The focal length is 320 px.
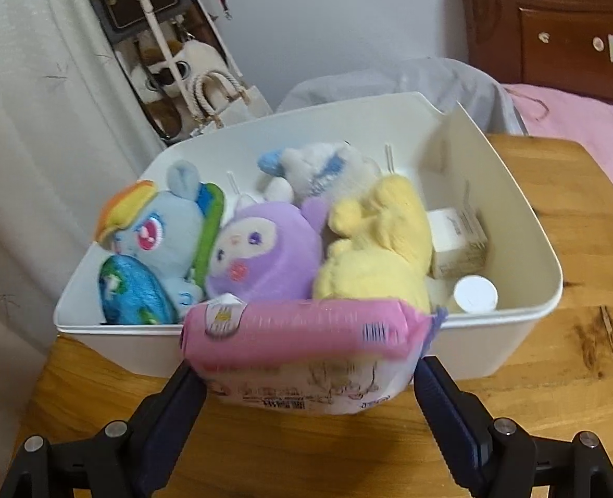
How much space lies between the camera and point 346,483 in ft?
0.465

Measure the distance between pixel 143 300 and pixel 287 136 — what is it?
0.213m

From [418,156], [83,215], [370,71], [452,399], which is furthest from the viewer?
[370,71]

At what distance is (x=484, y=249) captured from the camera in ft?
0.641

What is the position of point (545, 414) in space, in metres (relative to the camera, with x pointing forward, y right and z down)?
(0.130, 0.140, 0.093)

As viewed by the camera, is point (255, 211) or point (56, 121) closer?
point (255, 211)

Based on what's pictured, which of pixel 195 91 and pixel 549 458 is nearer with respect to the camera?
pixel 549 458

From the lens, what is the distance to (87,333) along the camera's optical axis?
0.161 metres

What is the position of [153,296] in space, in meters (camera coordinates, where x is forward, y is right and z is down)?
(0.180, -0.094, 0.028)

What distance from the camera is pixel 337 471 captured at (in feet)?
0.486

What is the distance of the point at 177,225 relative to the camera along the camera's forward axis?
0.700ft

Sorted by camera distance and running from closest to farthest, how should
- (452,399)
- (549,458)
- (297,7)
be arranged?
1. (549,458)
2. (452,399)
3. (297,7)

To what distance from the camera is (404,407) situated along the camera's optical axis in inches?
6.49

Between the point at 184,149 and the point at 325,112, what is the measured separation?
0.162 meters

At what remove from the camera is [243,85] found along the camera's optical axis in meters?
0.666

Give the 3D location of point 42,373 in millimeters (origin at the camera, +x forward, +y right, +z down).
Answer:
(264, -316, 139)

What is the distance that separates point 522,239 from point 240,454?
0.206 metres

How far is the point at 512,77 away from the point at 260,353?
3.067ft

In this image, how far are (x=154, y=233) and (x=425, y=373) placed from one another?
0.192m

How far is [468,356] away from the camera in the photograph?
0.131m

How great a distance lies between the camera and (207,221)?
8.85 inches

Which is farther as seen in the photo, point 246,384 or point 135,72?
point 135,72

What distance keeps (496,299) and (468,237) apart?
0.227ft
